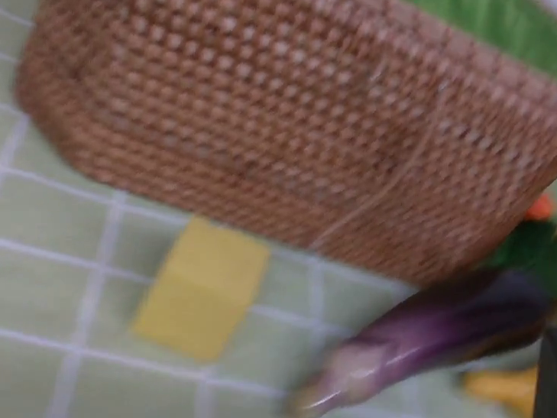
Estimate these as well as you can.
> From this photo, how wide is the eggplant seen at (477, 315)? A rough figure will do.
3 cm
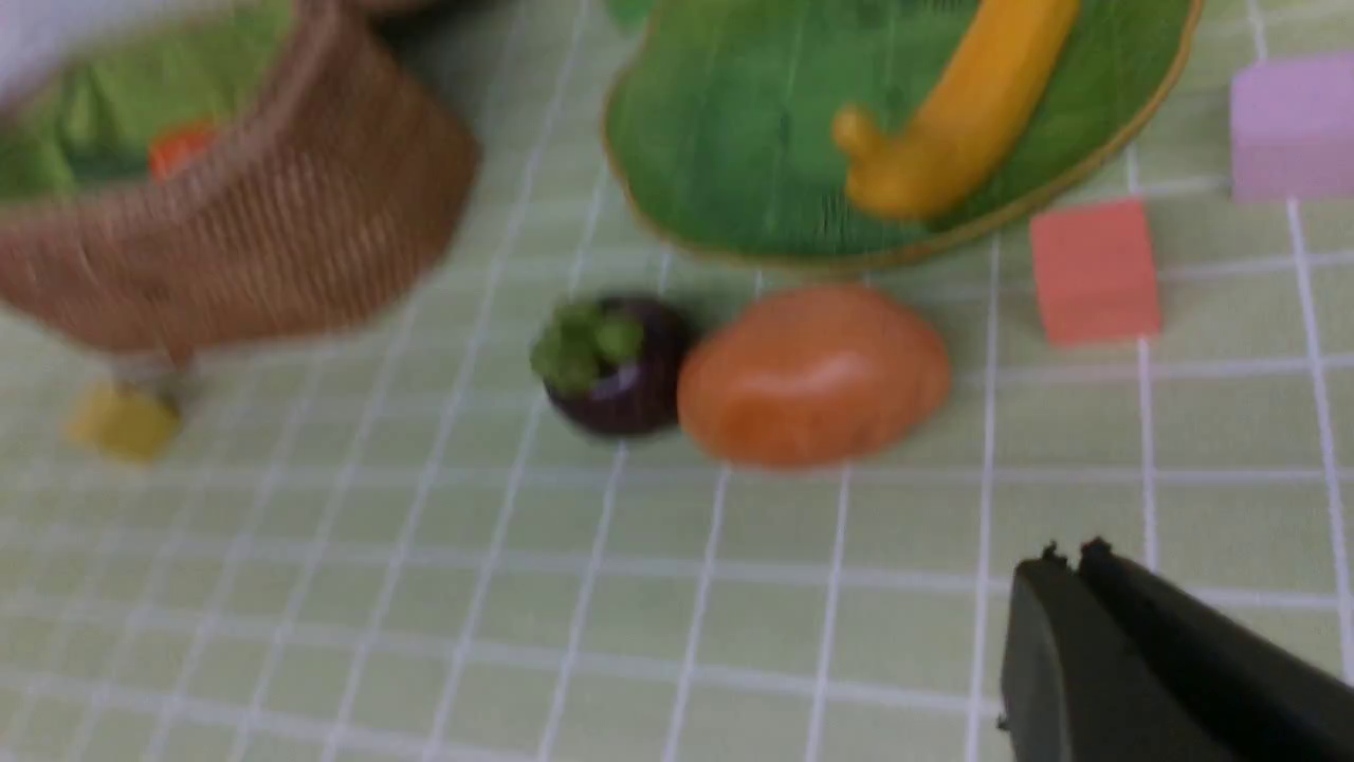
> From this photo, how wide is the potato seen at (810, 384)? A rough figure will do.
6 cm
